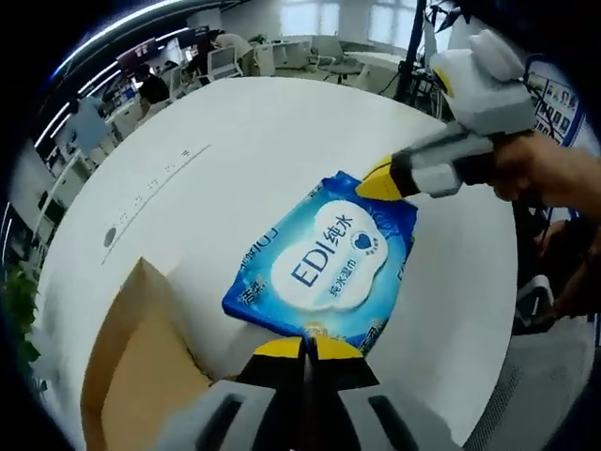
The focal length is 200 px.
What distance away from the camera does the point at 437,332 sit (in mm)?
151

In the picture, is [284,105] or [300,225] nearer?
[300,225]

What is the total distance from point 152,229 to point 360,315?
0.281 metres

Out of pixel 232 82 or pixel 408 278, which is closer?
pixel 408 278

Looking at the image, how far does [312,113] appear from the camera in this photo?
0.341 meters

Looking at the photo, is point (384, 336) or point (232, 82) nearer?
point (384, 336)

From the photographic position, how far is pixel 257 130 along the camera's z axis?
311 millimetres

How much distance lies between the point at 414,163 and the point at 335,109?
324 millimetres

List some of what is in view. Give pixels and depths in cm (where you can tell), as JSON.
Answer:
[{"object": "white table", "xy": [254, 132], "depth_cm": 31.0}, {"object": "open cardboard shoe box", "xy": [141, 366]}, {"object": "grey socket strip", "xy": [156, 186], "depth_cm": 25.8}, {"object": "round port", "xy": [110, 236]}, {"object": "blue wet-wipe pack", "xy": [324, 264], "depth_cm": 14.9}]

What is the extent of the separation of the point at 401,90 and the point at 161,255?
0.877 m

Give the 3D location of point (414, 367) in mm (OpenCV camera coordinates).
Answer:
(96, 113, 137)

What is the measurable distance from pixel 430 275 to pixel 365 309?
0.321ft

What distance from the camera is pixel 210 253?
7.73 inches

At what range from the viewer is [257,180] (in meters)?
0.244

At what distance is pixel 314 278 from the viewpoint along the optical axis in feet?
0.468

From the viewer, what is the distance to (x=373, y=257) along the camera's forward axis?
15.4 cm

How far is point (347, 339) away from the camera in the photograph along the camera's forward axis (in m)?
0.124

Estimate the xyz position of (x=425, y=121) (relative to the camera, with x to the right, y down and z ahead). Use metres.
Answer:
(0.284, -0.300, 0.352)
